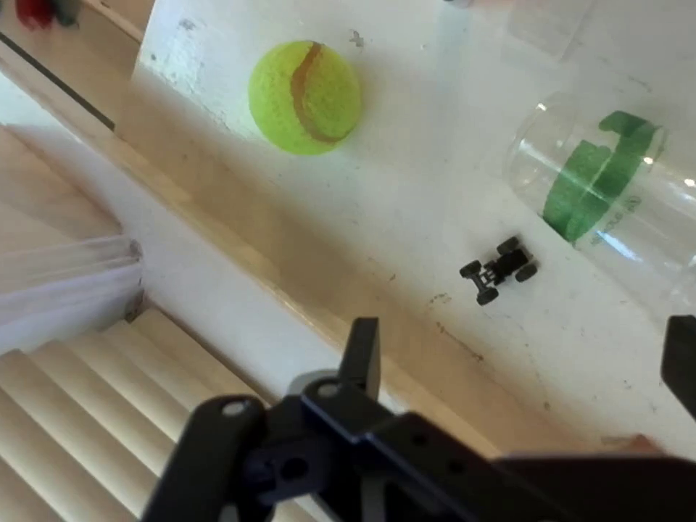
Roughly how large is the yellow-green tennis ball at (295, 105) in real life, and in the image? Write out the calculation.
Real size ≈ 6.2 cm
Edge pixels: (264, 137), (344, 57)
Size in the image = √((344 - 264)² + (137 - 57)²) = 113 px
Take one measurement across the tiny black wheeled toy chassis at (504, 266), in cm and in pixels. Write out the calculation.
Real size ≈ 3.6 cm
Edge pixels: (475, 285), (529, 252)
Size in the image = √((529 - 475)² + (285 - 252)²) = 63 px
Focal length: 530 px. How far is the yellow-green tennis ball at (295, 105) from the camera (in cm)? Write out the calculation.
Distance from the camera = focal length × real size / size in the image = 530 × 6.2 / 113 = 29.1 cm
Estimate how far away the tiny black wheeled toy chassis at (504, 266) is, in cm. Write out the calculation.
Distance from the camera = focal length × real size / size in the image = 530 × 3.6 / 63 = 30.3 cm
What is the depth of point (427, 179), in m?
0.323
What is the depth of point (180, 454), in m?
0.095
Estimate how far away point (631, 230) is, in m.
0.284
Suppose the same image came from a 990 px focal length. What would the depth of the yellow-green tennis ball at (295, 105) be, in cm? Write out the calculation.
Distance from the camera = focal length × real size / size in the image = 990 × 6.2 / 113 = 54.3 cm
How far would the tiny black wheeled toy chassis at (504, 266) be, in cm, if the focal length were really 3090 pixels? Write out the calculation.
Distance from the camera = focal length × real size / size in the image = 3090 × 3.6 / 63 = 176.6 cm
